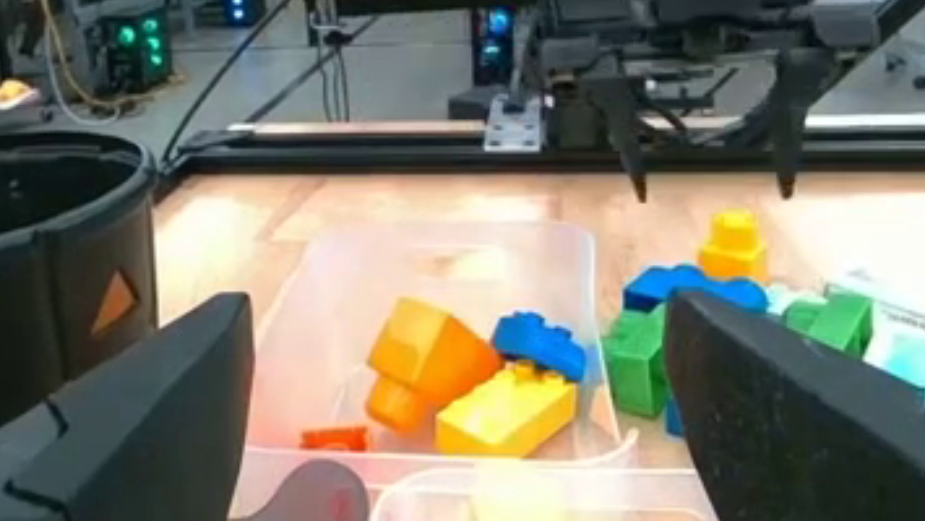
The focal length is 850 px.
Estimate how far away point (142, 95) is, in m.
4.34
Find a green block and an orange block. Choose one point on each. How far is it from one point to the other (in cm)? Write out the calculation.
Green block: pixel (634, 342), depth ≈ 43.1 cm
Orange block: pixel (431, 360), depth ≈ 39.3 cm
Offset across the image ≈ 10.6 cm
Depth offset = 43.1 − 39.3 = 3.8 cm
Straight-line distance = √(offset across the image² + depth offset²) = √(10.6² + 3.8²) = 11.3 cm
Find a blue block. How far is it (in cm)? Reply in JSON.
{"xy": [530, 339], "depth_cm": 39.9}
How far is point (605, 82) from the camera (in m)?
0.48
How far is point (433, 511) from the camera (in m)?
0.25
